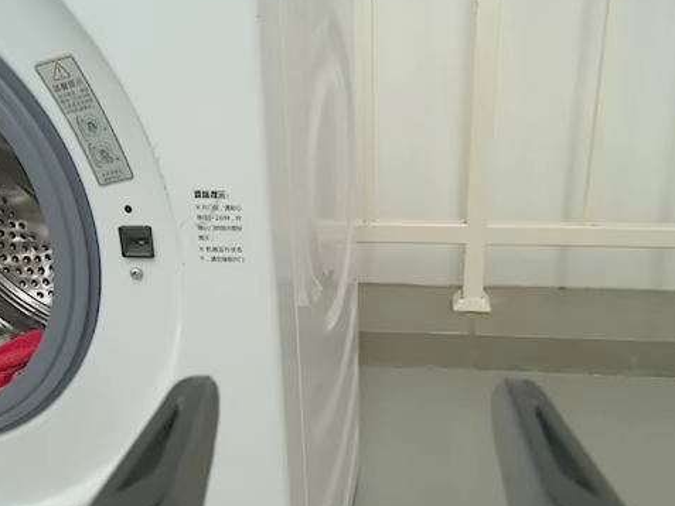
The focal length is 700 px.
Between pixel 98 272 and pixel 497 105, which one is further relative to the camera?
pixel 497 105

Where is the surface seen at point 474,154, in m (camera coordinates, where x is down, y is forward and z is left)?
(-0.170, 1.217, -0.238)

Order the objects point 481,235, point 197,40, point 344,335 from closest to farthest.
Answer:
point 197,40 → point 344,335 → point 481,235

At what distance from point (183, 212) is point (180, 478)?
352 mm

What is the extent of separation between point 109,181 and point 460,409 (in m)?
0.766

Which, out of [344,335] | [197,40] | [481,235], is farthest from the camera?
[481,235]

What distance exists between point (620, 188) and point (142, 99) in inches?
44.48

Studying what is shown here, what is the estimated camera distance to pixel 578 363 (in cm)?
123.4

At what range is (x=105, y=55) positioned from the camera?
0.393m

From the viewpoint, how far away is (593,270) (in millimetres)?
1405

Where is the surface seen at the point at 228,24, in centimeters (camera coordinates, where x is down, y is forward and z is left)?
(-12.3, 37.8, 6.0)

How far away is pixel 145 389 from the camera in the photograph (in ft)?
1.574

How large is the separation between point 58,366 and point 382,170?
36.22 inches

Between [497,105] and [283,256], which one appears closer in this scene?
[283,256]

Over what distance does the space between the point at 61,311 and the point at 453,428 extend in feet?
2.254

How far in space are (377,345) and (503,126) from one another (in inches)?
18.80

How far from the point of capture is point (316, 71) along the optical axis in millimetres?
527

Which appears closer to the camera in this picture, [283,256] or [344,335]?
[283,256]

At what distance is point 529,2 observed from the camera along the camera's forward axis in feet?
4.074

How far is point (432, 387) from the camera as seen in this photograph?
3.699 ft

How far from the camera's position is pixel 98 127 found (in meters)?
0.425

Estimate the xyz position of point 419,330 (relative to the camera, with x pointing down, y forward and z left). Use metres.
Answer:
(0.141, 1.231, -0.144)

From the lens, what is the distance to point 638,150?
51.07 inches
